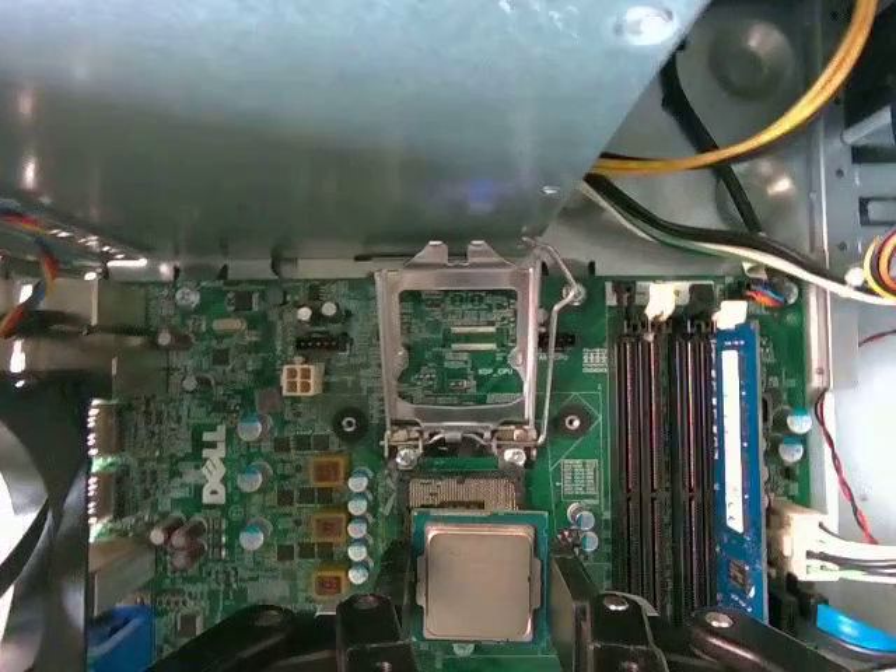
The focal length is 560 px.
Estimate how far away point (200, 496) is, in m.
0.19
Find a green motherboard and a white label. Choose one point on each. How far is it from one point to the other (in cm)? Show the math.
Green motherboard: at (241, 454), depth ≈ 18.7 cm
White label: at (732, 441), depth ≈ 16.5 cm
Difference across the image ≈ 15.5 cm
Depth difference = 18.7 − 16.5 = 2.2 cm
Total distance = √(difference across the image² + depth difference²) = √(15.5² + 2.2²) = 15.7 cm
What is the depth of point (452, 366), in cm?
18.8
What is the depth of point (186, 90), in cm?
7.6
